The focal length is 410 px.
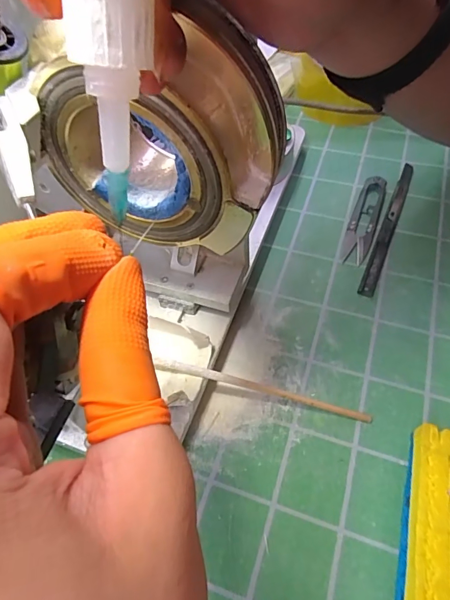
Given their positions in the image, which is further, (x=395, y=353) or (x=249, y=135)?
(x=395, y=353)

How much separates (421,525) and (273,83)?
217 millimetres

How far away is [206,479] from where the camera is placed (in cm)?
24.3

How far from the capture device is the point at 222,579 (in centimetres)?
21.4

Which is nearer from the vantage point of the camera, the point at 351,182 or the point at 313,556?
the point at 313,556

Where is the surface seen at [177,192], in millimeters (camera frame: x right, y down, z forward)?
(-22, -49, 186)

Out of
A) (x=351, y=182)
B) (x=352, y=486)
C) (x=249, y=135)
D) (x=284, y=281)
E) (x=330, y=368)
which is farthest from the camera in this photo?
(x=351, y=182)

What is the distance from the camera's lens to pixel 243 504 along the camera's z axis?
0.768 ft

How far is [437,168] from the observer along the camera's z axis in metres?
0.386

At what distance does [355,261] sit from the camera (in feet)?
1.087

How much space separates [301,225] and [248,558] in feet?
0.834

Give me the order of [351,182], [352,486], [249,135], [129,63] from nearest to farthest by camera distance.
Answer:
[129,63], [249,135], [352,486], [351,182]

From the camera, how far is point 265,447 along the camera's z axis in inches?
9.93

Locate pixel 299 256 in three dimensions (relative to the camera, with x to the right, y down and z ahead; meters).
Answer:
(0.062, -0.036, 0.338)

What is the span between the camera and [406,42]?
0.183 metres

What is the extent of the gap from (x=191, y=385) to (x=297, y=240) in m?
0.165

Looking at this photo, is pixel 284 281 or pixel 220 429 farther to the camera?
pixel 284 281

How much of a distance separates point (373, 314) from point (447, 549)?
0.154 metres

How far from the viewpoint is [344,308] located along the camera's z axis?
30.8cm

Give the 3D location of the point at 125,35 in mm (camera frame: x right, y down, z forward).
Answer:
(-23, -62, 96)

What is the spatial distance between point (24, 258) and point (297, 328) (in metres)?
0.228

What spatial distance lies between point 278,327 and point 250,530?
0.133 meters

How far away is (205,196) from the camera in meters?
0.180
